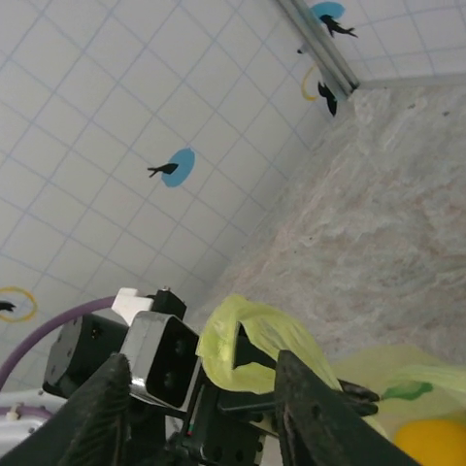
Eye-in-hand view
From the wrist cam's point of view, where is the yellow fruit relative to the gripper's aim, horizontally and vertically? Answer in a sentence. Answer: Lining the jaws up with the yellow fruit requires a translation of 8.5in right and 9.7in down.
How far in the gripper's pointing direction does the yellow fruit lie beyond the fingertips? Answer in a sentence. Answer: To be level with the yellow fruit, the gripper must still advance 6.1in.
